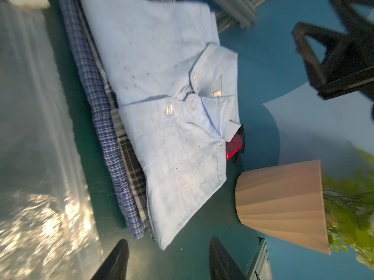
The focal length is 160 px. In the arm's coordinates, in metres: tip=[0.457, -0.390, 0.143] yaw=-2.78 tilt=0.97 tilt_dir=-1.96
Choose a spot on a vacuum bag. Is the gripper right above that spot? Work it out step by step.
Vacuum bag: pixel (20, 229)
Spot straight below the gripper: (94, 203)
Gap right in the picture: about -0.062 m
Gap up in the picture: about -0.013 m
Picture right, in the arm's axes = (cos(yaw), sin(yaw)) = (cos(-2.78), sin(-2.78)) = (-0.935, -0.354)
Picture up, in the arm's axes = (-sin(yaw), cos(yaw)) = (0.354, -0.935)
Move = gap right * picture right + gap up * picture up = -0.062 * (-0.935, -0.354) + (-0.013) * (0.354, -0.935) = (0.053, 0.034) m
Target = tip + move = (0.457, -0.390) + (0.053, 0.034) = (0.510, -0.356) m
Length of the move = sqrt(0.053^2 + 0.034^2) = 0.063 m
Lined up (within 0.02 m)? 0.063 >= 0.02, so no
